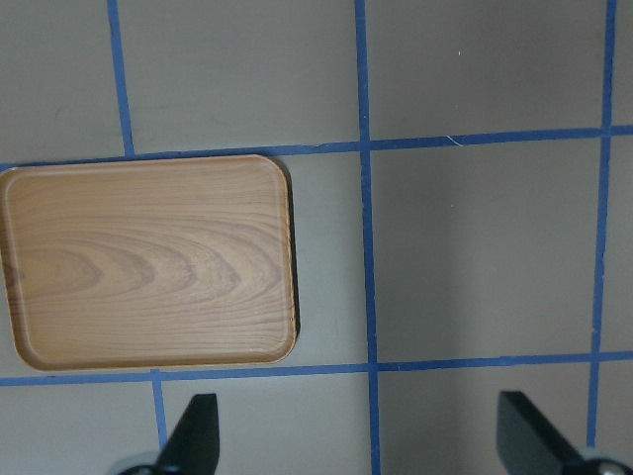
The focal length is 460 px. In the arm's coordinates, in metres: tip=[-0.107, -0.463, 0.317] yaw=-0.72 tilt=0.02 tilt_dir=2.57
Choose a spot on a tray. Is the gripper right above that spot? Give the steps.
Tray: pixel (154, 262)
Going straight down, the gripper lands at: (338, 257)
Offset right in the picture: about -0.197 m
Offset up in the picture: about -0.003 m
Picture right, in the arm's axes = (cos(yaw), sin(yaw)) = (cos(-0.72), sin(-0.72)) = (0.752, -0.659)
Picture up, in the arm's axes = (-sin(yaw), cos(yaw)) = (0.659, 0.752)
Move = offset right * picture right + offset up * picture up = -0.197 * (0.752, -0.659) + (-0.003) * (0.659, 0.752) = (-0.150, 0.128) m
Target = tip + move = (-0.107, -0.463) + (-0.150, 0.128) = (-0.257, -0.335) m
Length of the move = sqrt((-0.150)^2 + 0.128^2) = 0.197 m
Lined up (within 0.02 m)? 0.197 >= 0.02, so no
